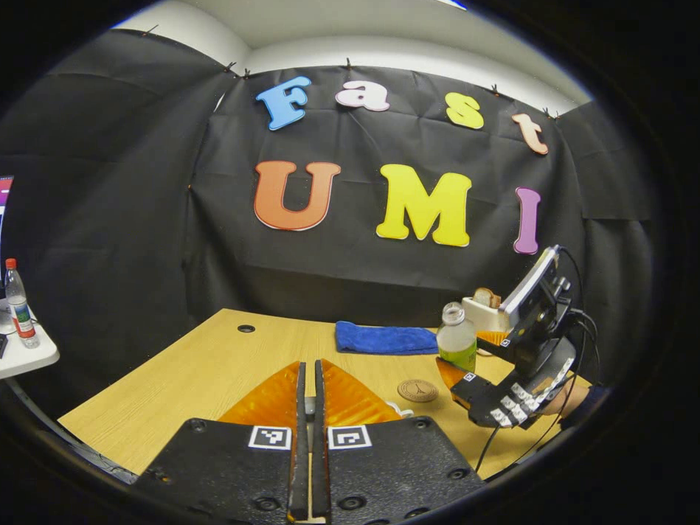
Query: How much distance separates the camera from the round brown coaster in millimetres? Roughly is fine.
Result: 415 mm
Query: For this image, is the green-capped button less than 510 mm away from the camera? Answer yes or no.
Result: green-capped button not visible
